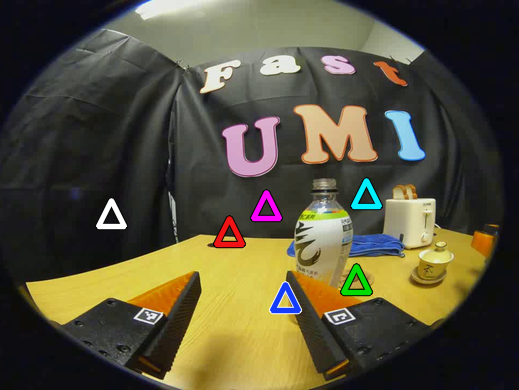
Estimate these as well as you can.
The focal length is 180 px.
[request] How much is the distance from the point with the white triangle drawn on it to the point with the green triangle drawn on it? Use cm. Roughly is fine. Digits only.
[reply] 84
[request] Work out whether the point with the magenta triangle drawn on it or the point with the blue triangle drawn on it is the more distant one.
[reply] point with the magenta triangle drawn on it
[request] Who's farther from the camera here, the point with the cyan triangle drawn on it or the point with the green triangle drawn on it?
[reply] point with the cyan triangle drawn on it
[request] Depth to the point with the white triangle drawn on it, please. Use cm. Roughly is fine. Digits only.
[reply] 51
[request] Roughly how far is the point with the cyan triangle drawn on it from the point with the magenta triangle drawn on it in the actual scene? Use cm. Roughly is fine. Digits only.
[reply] 41
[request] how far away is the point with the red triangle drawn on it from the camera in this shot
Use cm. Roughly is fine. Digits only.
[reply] 71
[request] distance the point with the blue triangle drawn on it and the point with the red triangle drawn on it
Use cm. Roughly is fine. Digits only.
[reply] 48
